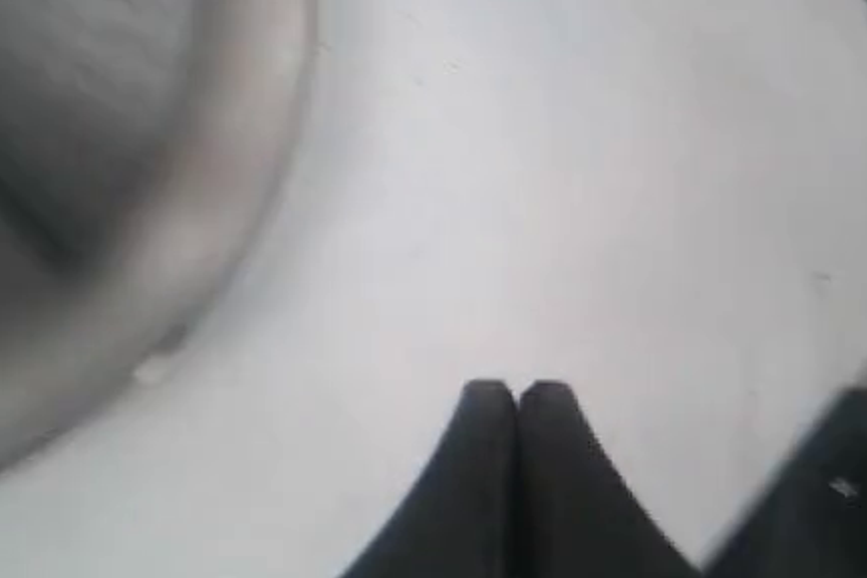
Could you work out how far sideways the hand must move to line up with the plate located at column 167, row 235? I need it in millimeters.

left: 80

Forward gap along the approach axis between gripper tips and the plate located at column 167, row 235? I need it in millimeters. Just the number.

111

